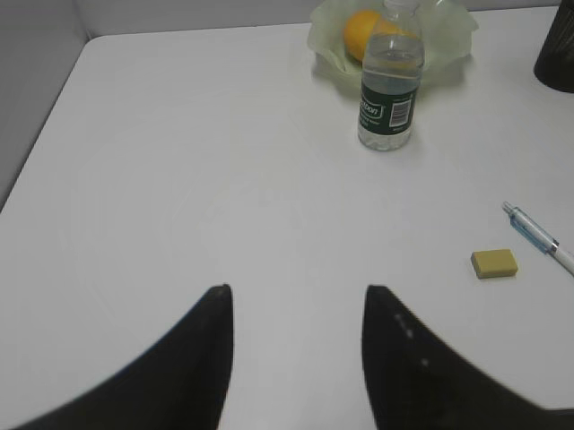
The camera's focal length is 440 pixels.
- To switch this shot from landscape to portrait, suppose you rotate it a quarter turn to the left, counterclockwise. Would the yellow eraser at x=497, y=263 then sit above or below the bottle at x=393, y=60?
A) below B) above
- B
- If the bottle at x=393, y=60 had to be moved to sit on the centre marker, should it go right or left?
A) left B) right
- A
- With a left-right mirroring error, which side of the gripper would the pen at x=521, y=221 show up on in the camera image, right or left?
A) right B) left
- B
